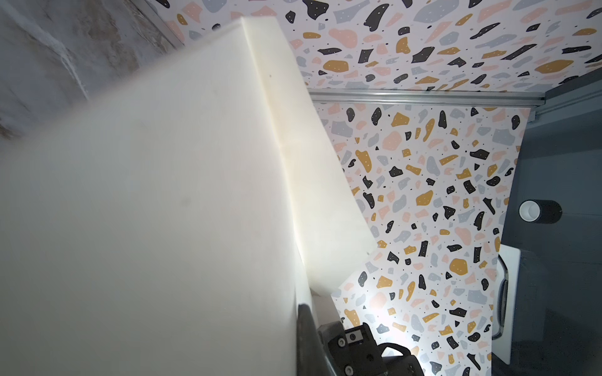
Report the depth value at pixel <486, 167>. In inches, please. Approximately 26.4 in
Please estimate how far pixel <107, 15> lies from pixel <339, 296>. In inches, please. Approximately 31.0 in
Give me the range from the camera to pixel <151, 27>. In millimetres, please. Approximately 332 mm
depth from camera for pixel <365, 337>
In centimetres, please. Approximately 20.8 cm
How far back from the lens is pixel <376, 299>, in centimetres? Approximately 70.6 cm
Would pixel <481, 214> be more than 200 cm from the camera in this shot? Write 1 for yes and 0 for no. 0
